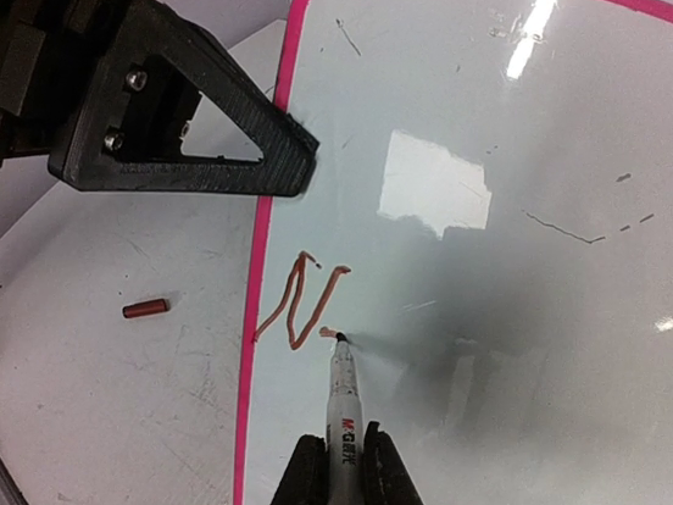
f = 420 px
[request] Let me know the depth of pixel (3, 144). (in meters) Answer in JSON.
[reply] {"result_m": 0.099}
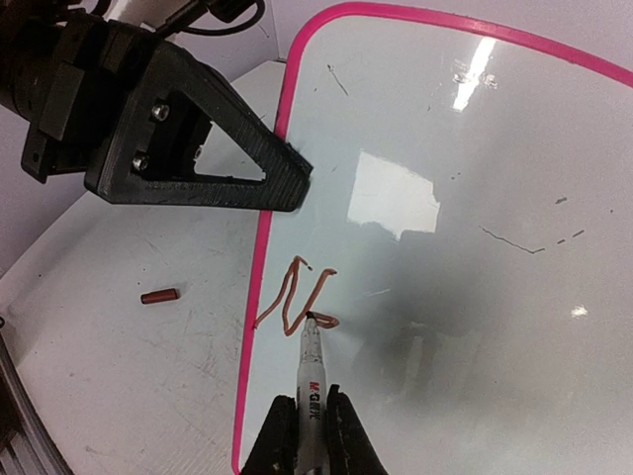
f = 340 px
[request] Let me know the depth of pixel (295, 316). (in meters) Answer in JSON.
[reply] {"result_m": 0.148}
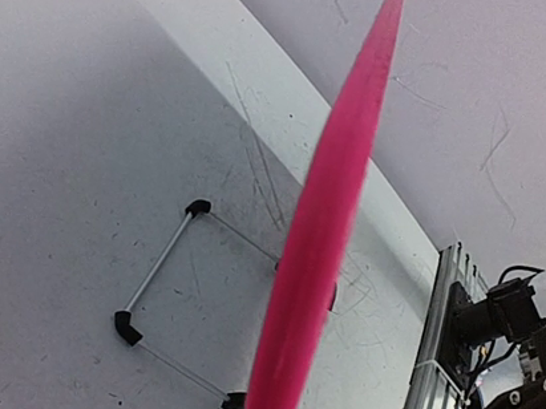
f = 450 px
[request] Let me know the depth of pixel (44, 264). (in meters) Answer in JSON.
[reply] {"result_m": 0.277}
